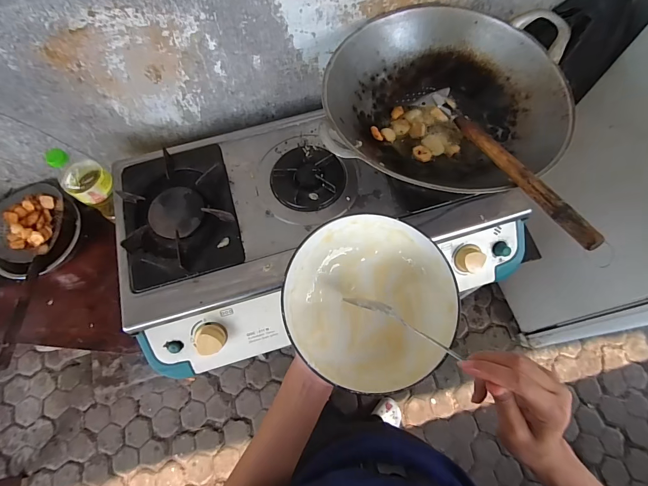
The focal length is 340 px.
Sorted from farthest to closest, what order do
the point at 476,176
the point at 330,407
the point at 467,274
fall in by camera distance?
the point at 330,407 > the point at 467,274 > the point at 476,176

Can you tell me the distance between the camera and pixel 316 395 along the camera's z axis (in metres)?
0.36

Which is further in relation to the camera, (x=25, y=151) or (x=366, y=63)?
(x=25, y=151)

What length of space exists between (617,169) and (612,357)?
34.67 inches

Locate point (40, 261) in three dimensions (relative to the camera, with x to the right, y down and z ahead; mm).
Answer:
(-577, 37, 698)

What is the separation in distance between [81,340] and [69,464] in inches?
35.32

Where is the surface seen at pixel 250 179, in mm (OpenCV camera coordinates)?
(-138, -120, 648)

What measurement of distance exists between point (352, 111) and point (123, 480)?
1.45m

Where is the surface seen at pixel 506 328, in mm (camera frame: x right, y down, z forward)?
(722, 338, 1359)

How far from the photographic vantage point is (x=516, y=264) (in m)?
0.65

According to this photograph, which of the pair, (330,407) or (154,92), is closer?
(154,92)

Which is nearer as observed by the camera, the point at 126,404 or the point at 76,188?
the point at 76,188

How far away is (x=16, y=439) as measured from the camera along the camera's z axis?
1.27 meters

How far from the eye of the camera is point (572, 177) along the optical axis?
3.101 ft

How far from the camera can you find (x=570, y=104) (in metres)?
0.52

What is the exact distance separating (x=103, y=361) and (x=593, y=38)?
176.9 centimetres

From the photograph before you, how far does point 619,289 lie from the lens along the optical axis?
890mm

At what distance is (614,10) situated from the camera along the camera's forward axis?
25.79 inches

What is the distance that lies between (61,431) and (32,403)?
0.18 metres

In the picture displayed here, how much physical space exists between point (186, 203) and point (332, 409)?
0.99 metres

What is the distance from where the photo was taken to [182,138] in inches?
29.93

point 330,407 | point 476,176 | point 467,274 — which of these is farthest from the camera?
point 330,407

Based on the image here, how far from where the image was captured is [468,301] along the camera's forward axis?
1.41m
